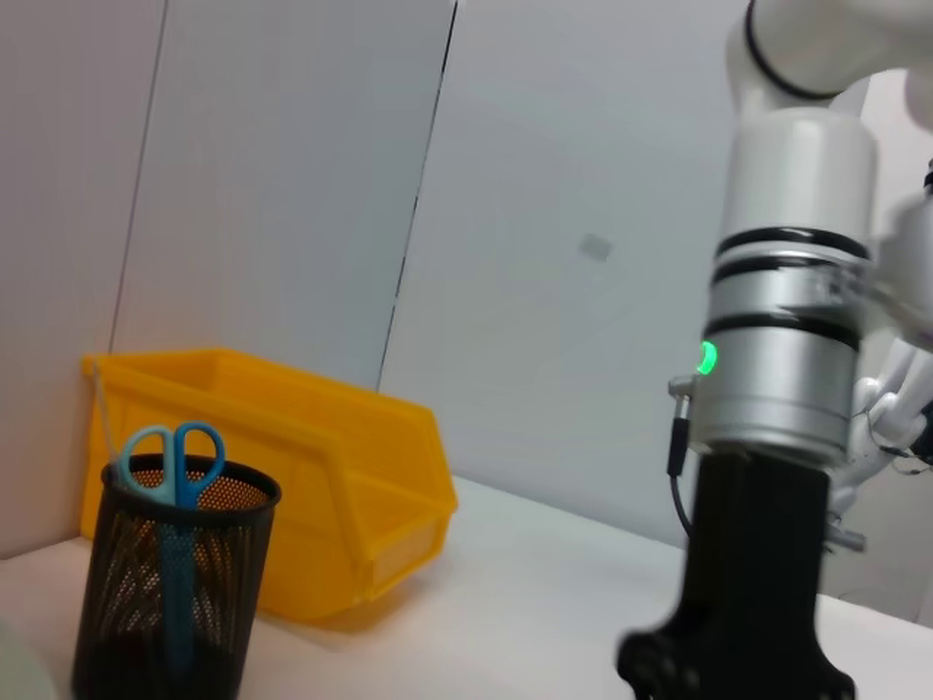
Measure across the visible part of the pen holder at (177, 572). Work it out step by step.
Real span ~ 7.3 cm
Edge pixels: (89, 571), (256, 596)
Span in pixels = sqrt((256 - 89)**2 + (596 - 571)**2) = 169 px
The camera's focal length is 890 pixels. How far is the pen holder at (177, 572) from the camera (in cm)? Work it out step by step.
Distance from the camera = focal length * real span / span in pixels = 890 * 7.3 / 169 = 38.4 cm
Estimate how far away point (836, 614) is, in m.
0.744
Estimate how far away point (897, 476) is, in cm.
246.0
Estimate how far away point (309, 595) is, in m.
0.505
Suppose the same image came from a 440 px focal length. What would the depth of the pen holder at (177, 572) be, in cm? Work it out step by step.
Distance from the camera = focal length * real span / span in pixels = 440 * 7.3 / 169 = 19.0 cm
